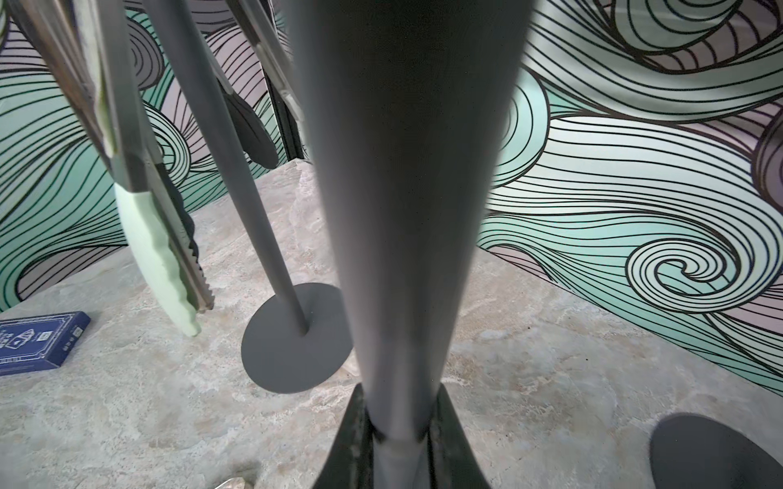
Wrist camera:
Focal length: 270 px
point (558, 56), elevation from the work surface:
0.263m
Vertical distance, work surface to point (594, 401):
0.000m
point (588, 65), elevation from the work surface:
0.261m
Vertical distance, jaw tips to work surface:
0.226m
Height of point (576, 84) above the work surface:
0.243m
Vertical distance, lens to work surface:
0.328m
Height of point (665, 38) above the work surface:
0.292m
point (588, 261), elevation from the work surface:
0.051m
